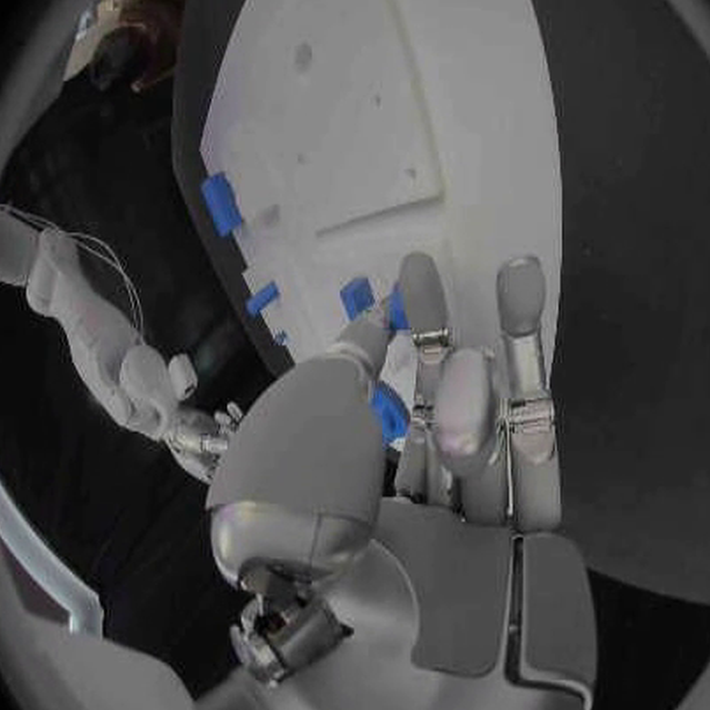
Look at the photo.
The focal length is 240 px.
depth to the point at [203, 532]:
83.0 centimeters
the point at [309, 309] z-depth:
24.4 centimeters
farther from lens, the point at [381, 288] or the point at [224, 347]:
the point at [224, 347]
the point at [580, 462] depth value:
10.8 centimeters
distant one of the point at [372, 101], the point at [319, 275]:
the point at [319, 275]
distance from the point at [309, 309] to the point at [381, 288]:
11.7 centimeters
